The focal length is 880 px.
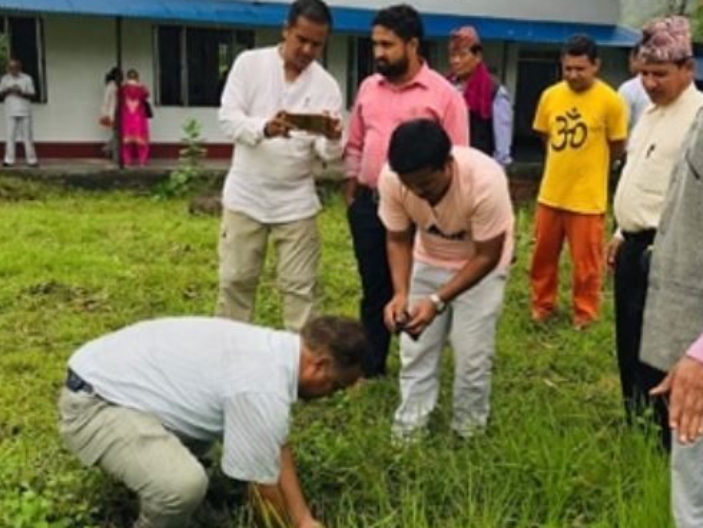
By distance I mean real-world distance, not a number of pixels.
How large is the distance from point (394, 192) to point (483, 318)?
603mm

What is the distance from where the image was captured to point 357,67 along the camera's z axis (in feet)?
55.1

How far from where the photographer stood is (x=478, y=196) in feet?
10.6

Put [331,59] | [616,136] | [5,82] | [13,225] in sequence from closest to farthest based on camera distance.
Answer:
[616,136] < [13,225] < [5,82] < [331,59]

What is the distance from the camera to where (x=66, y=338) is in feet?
16.9

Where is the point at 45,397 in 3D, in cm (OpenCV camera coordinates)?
(-145, 63, 424)

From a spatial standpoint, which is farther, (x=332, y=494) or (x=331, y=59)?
(x=331, y=59)

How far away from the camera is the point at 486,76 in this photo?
5700mm

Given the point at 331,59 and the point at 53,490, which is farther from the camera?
the point at 331,59

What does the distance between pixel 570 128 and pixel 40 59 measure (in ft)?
36.4

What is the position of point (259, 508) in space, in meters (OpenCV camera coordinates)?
(-0.28, 0.75, 2.70)

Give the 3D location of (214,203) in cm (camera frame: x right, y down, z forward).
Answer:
(-157, -69, 1024)

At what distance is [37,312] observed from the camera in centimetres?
567

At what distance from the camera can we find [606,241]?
7873 millimetres

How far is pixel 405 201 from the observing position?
3438mm

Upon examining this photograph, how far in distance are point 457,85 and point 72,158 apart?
10285mm

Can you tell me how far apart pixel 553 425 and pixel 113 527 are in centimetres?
161

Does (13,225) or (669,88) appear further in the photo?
(13,225)

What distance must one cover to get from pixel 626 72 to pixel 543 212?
15.9 meters

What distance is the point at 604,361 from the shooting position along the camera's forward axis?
4.82 meters

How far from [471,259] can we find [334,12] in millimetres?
13078

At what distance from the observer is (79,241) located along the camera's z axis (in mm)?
8075

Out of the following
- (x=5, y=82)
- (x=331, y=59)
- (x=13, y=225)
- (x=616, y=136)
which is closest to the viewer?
(x=616, y=136)
